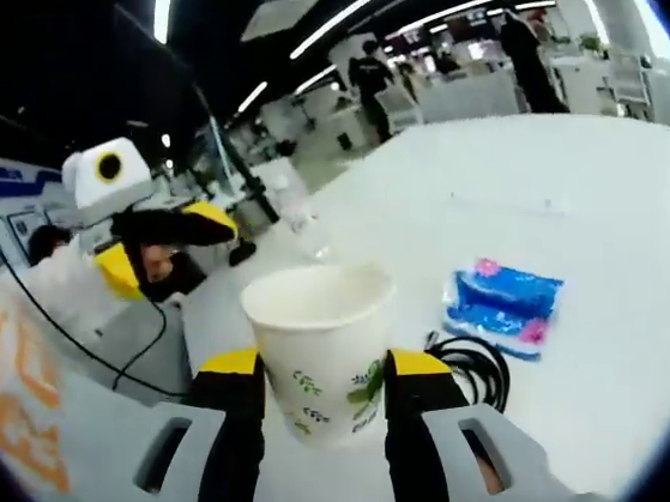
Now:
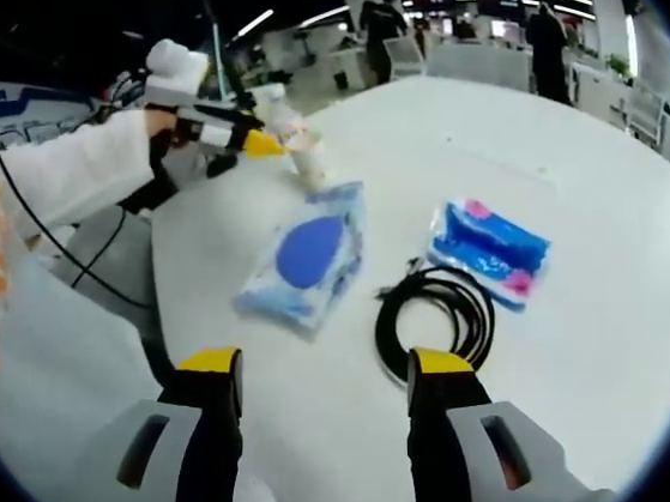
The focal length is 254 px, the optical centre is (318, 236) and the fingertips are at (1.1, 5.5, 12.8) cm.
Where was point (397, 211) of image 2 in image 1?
[411, 285]
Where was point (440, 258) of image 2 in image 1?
[455, 326]
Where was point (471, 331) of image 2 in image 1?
[489, 389]
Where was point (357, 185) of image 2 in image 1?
[370, 266]
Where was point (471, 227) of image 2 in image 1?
[482, 291]
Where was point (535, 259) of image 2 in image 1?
[546, 306]
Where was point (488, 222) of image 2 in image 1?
[498, 278]
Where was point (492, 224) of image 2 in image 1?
[502, 280]
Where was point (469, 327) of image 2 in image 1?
[486, 386]
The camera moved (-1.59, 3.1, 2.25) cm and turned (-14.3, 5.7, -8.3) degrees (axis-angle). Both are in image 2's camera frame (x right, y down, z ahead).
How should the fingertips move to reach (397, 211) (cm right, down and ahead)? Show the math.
Match in image 1: (411, 285)
Lens distortion: too large to triangulate
Estimated depth ≈ 32.9 cm
Right of the camera ≈ 10.6 cm
Down from the camera ≈ -3.4 cm
Offset = (right, down, depth) − fingertips = (10.6, -3.4, 32.9) − (1.1, 5.5, 12.8) = (9.5, -8.9, 20.1) cm
Between the fingers? no
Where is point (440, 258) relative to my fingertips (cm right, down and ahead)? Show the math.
Match in image 1: (455, 326)
Lens distortion: too large to triangulate
Estimated depth ≈ 24.8 cm
Right of the camera ≈ 13.0 cm
Down from the camera ≈ 2.3 cm
Offset = (right, down, depth) − fingertips = (13.0, 2.3, 24.8) − (1.1, 5.5, 12.8) = (11.9, -3.2, 12.0) cm
Between the fingers? no
